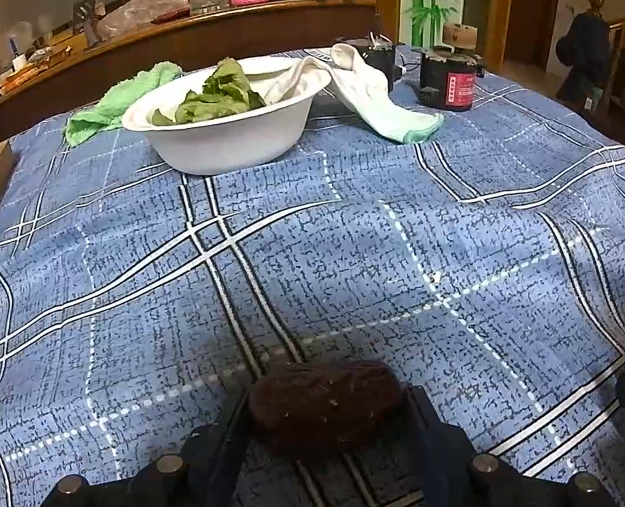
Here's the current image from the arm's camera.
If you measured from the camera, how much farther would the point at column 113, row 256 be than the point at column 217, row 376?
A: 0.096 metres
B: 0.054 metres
B
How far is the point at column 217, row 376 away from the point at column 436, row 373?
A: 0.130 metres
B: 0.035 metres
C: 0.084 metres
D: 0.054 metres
C
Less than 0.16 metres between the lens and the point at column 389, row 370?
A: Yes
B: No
A
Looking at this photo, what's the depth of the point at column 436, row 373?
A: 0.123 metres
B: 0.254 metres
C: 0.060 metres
A
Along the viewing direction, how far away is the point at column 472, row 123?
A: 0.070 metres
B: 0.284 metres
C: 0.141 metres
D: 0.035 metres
B
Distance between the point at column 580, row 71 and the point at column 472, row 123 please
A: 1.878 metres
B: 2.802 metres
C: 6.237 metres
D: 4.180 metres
B
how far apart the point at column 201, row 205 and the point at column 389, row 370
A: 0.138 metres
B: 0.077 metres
A
